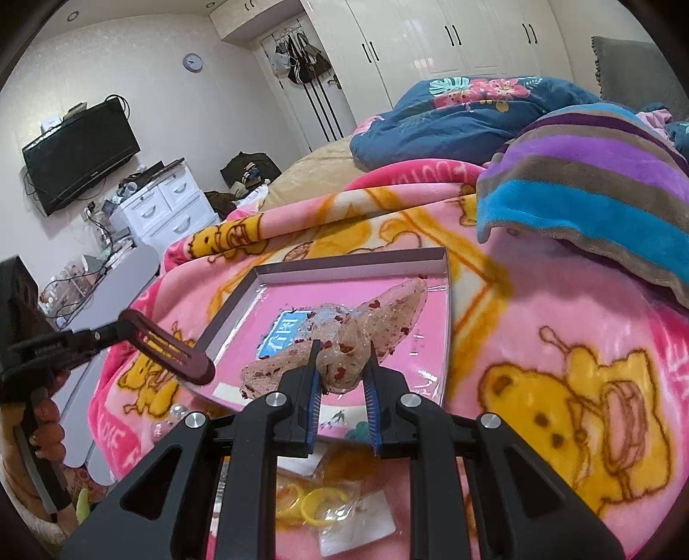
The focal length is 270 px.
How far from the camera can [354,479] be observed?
16.4 cm

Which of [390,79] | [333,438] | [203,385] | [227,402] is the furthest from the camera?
[390,79]

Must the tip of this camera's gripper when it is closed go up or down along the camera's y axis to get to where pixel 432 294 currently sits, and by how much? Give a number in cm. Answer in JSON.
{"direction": "up", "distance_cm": 2.4}

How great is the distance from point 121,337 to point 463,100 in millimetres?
671

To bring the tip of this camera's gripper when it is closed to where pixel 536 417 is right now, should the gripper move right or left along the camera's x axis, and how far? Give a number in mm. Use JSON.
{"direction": "right", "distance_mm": 154}

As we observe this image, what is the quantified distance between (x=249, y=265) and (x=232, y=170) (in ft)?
6.420

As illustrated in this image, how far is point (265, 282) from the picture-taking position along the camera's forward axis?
17.14 inches

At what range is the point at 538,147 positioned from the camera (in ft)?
0.654

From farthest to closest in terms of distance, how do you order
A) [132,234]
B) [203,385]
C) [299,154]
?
[299,154] > [132,234] > [203,385]

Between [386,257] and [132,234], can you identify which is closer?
[386,257]

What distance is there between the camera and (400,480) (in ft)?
0.516

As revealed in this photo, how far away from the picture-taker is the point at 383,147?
586 millimetres

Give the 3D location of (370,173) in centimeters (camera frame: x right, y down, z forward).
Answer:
(5.8, -23.0, 51.2)

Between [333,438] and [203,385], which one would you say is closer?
[333,438]

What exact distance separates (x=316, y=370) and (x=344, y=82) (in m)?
2.764

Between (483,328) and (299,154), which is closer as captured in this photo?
(483,328)

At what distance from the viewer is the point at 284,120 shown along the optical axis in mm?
2903

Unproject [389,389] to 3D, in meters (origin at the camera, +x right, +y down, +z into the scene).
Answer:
(0.016, 0.036, 0.084)

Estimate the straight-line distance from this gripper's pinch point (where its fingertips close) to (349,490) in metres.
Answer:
0.120

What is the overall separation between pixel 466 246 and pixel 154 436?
47.8cm

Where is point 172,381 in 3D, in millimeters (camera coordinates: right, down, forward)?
(-263, 149, 324)

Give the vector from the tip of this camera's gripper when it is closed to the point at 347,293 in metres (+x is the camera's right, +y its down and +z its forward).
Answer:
(0.005, -0.025, 0.223)

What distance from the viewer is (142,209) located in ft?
3.570

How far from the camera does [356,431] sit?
0.670 ft

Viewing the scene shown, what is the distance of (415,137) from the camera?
1.626 ft

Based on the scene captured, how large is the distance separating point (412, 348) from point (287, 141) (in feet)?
11.095

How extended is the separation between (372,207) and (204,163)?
6.745 feet
